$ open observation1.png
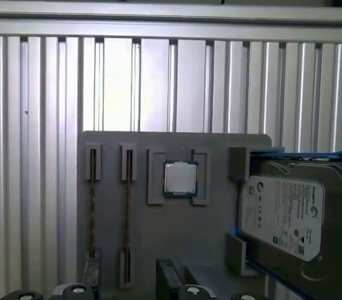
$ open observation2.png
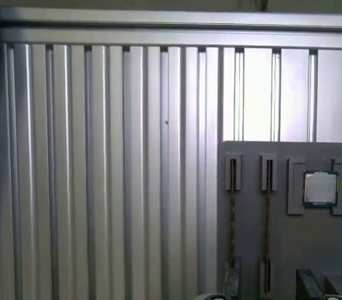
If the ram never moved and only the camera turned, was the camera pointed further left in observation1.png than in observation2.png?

no

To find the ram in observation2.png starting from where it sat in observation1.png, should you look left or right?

right

